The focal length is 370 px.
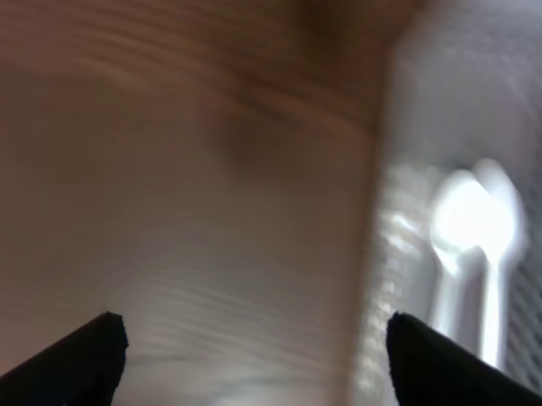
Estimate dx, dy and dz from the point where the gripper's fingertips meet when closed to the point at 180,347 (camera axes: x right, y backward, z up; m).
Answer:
(-0.061, -0.170, -0.072)

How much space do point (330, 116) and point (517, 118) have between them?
0.14 m

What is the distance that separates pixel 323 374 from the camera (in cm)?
27.5

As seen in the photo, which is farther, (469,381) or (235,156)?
(235,156)

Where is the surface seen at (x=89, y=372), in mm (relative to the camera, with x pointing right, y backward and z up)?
(-41, -80, -38)

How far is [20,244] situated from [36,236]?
0.042 feet

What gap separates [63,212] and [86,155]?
44 millimetres

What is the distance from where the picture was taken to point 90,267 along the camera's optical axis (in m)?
0.26

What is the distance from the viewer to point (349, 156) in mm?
271

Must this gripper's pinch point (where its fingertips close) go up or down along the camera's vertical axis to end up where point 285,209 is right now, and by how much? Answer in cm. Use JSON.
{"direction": "up", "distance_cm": 2.9}

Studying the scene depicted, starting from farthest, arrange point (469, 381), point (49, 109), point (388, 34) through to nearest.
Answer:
1. point (388, 34)
2. point (49, 109)
3. point (469, 381)

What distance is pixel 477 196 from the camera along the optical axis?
27.9 centimetres

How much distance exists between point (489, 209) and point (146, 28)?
0.28 metres

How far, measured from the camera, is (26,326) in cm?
25.4

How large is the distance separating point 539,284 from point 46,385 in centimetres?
32.8

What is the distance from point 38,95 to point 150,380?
0.724 feet

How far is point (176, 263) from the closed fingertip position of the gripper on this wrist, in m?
0.18

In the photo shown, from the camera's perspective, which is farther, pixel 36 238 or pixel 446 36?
pixel 446 36

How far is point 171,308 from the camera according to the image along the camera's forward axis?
0.26m

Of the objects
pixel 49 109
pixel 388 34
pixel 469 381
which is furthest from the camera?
pixel 388 34

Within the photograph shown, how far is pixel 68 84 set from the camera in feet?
0.82

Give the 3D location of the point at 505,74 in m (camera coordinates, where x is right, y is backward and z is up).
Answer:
(0.173, -0.278, 0.095)

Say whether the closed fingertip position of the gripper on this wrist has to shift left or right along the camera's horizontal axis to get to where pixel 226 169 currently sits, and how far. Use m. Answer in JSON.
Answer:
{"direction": "left", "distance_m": 0.027}

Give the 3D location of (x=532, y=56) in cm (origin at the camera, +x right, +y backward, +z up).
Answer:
(19.3, -28.0, 10.9)

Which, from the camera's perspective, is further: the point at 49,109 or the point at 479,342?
the point at 479,342

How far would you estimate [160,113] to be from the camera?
0.845 feet

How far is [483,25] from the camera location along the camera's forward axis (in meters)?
0.28
